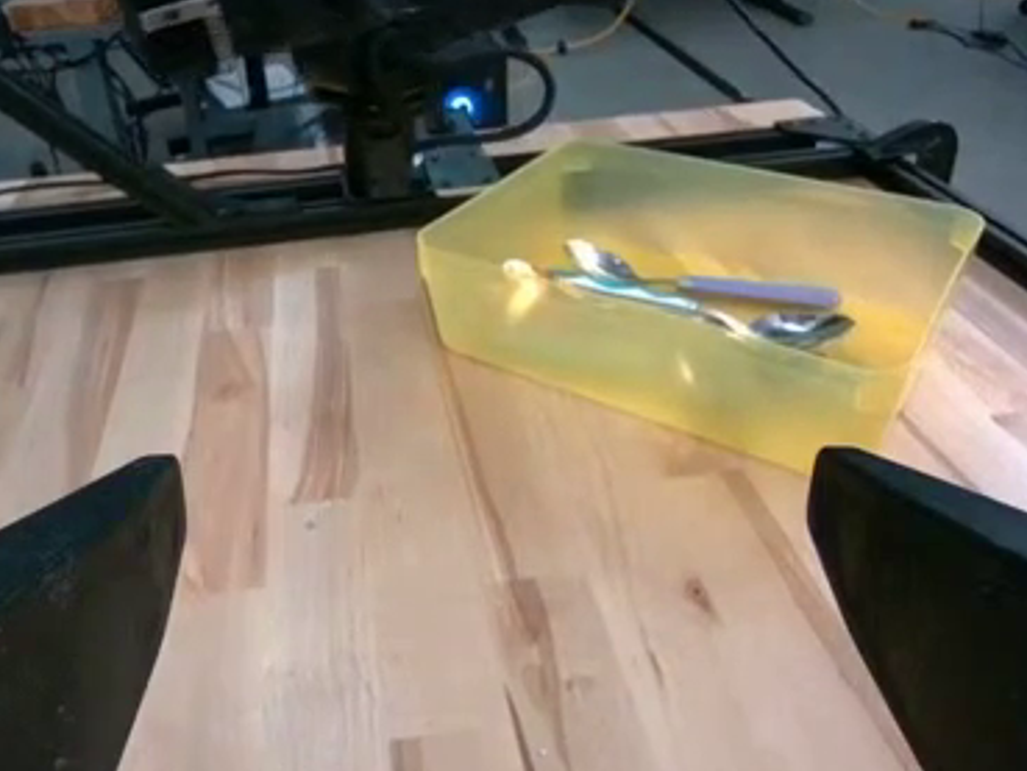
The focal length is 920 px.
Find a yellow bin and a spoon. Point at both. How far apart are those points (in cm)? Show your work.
Yellow bin: at (694, 215), depth: about 58.4 cm
Spoon: at (594, 260), depth: about 56.1 cm
Offset across the image: about 7.5 cm
Depth offset = 58.4 - 56.1 = 2.3 cm
Straight-line distance = sqrt(offset across the image^2 + depth offset^2) = sqrt(7.5^2 + 2.3^2) = 7.8 cm
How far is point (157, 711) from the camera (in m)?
0.33
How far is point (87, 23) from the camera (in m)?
1.53
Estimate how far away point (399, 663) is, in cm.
34.1
